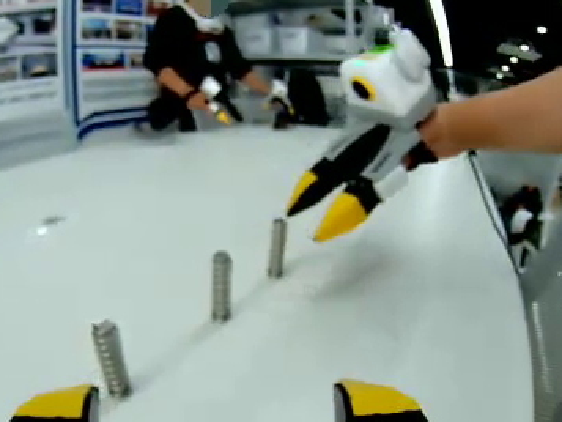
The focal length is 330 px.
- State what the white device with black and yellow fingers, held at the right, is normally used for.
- It is used for grasping and picking up objects.
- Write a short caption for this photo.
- Hand-held gripper near metal posts on a white table
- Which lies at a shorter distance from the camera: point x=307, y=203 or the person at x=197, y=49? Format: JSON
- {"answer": "point x=307, y=203"}
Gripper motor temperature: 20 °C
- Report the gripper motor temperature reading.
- 20 °C
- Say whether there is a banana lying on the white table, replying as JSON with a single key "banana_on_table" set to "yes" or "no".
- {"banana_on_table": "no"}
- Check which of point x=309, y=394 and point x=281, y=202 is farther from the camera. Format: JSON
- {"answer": "point x=281, y=202"}
